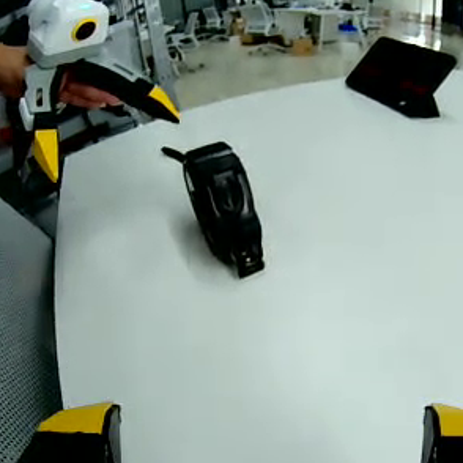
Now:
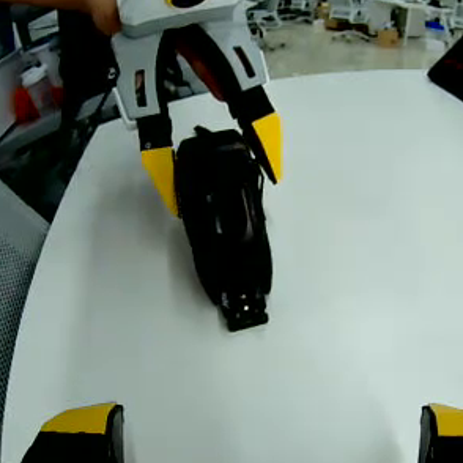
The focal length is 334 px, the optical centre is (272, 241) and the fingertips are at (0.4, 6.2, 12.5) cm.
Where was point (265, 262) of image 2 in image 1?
[257, 227]
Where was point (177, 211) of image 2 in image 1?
[190, 202]
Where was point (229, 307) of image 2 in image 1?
[239, 263]
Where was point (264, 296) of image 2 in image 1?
[261, 252]
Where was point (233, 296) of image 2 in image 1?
[238, 254]
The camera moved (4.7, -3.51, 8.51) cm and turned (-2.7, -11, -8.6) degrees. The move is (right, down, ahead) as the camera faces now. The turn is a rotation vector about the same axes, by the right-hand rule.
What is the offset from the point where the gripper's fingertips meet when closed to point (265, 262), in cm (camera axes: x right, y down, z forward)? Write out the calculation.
In image 1: (257, 227)
Lens distortion: small
Corrected for the turn = (257, 227) rotated by (2.7, 11, 8.6) degrees = (325, 214)
Shift in x = 325 − 265 = 60 px
Pixels from centre = 325 − 272 = 53 px
Depth = (focal length × move right − pixels from centre × move ahead) / shift = (334 × 4.7 − 53 × 8.51) / 60 = (1569.8 − 451.03) / 60 = 1118.77 / 60 = 18.6 cm
Right of the camera = (x − centre x) × depth / focal length = (265 − 272) × 18.6 / 334 = -0.4 cm
Down from the camera = (y − centre y) × depth / focal length = (262 − 241) × 18.6 / 334 = 1.2 cm
Offset = (right, down, depth) − fingertips = (-0.4, 1.2, 18.6) − (0.4, 6.2, 12.5) = (-0.8, -5.0, 6.1) cm
Between the fingers? no
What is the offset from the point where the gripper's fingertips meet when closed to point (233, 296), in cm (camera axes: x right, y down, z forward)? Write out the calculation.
In image 1: (238, 254)
Lens distortion: small
Corrected for the turn = (238, 254) rotated by (2.7, 11, 8.6) degrees = (302, 238)
Shift in x = 302 − 233 = 69 px
Pixels from centre = 302 − 272 = 30 px
Depth = (focal length × move right − pixels from centre × move ahead) / shift = (334 × 4.7 − 30 × 8.51) / 69 = (1569.8 − 255.3) / 69 = 1314.5 / 69 = 19.1 cm
Right of the camera = (x − centre x) × depth / focal length = (233 − 272) × 19.1 / 334 = -2.2 cm
Down from the camera = (y − centre y) × depth / focal length = (296 − 241) × 19.1 / 334 = 3.1 cm
Offset = (right, down, depth) − fingertips = (-2.2, 3.1, 19.1) − (0.4, 6.2, 12.5) = (-2.6, -3.1, 6.6) cm
Between the fingers? no
